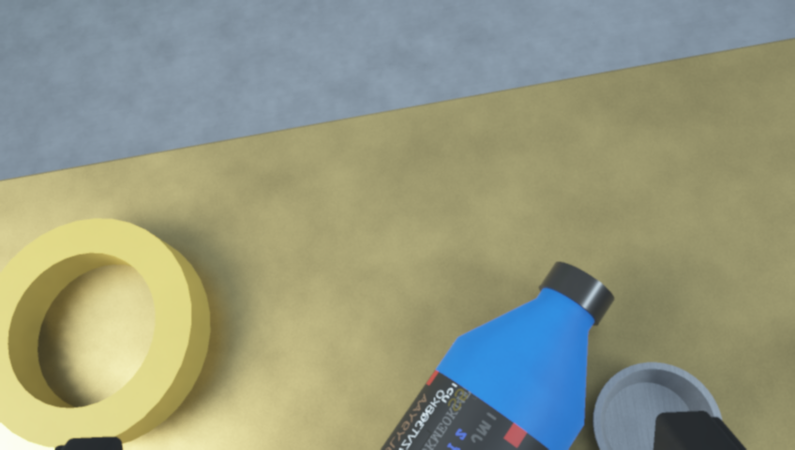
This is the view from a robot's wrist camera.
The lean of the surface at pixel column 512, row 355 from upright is 59 deg.
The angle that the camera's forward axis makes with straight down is 19 deg.
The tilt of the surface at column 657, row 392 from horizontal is 0 deg.
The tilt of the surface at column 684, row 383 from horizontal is 79 deg.
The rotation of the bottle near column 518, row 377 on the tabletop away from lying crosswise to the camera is 54 deg.
